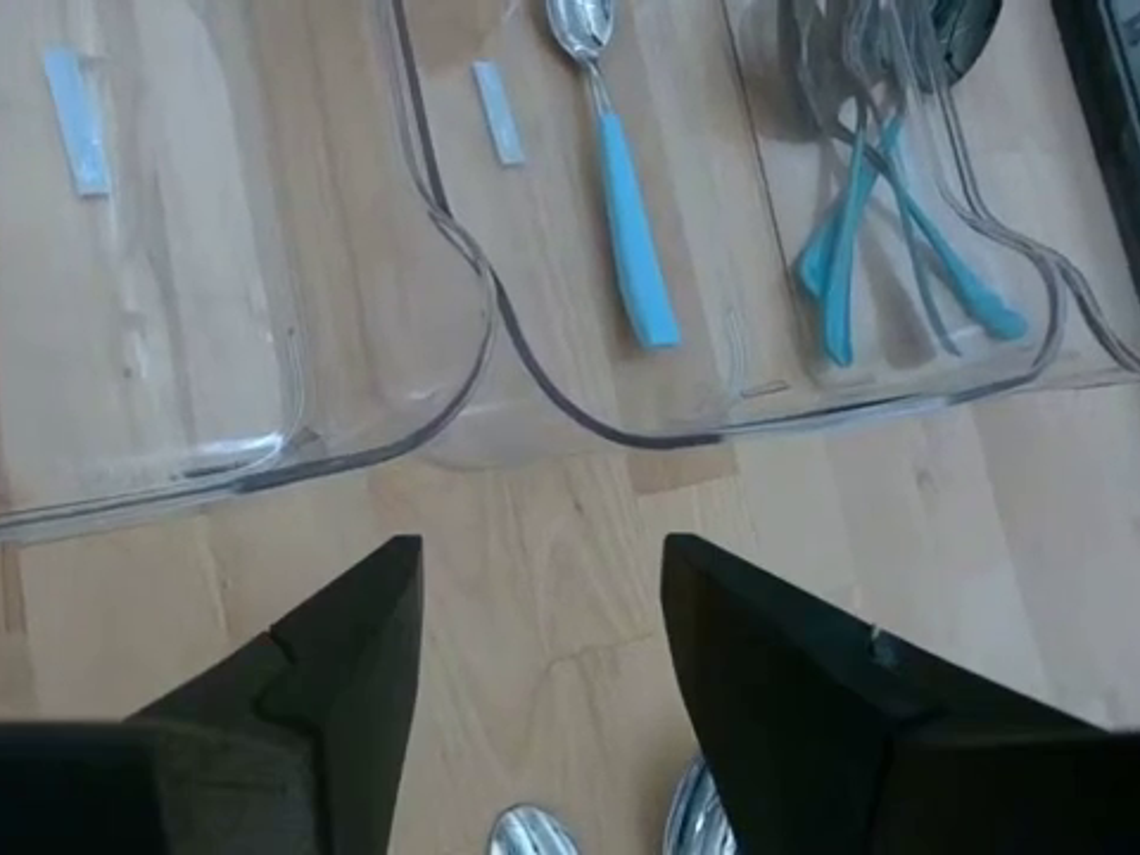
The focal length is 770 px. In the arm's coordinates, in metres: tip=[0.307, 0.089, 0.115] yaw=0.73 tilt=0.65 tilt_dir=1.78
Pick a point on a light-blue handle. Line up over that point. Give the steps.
Light-blue handle: pixel (640, 274)
Going straight down, the gripper lands at: (353, 570)
Offset right in the picture ≈ 0.101 m
Offset up in the picture ≈ 0.107 m
Picture right, in the arm's axes = (cos(yaw), sin(yaw)) = (cos(0.73), sin(0.73)) = (0.745, 0.667)
Picture up, in the arm's axes = (-sin(yaw), cos(yaw)) = (-0.667, 0.745)
Move = offset right × picture right + offset up × picture up = 0.101 × (0.745, 0.667) + 0.107 × (-0.667, 0.745) = (0.004, 0.147) m
Goal = tip + move = (0.307, 0.089) + (0.004, 0.147) = (0.311, 0.236) m
Distance to move = √(0.004² + 0.147²) = 0.147 m
Lined up before the move (within 0.02 m)? 0.147 ≥ 0.02, so no
